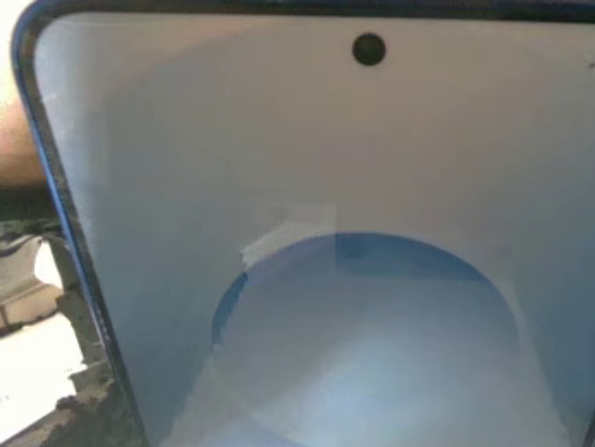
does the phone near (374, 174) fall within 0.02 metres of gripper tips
Nope.

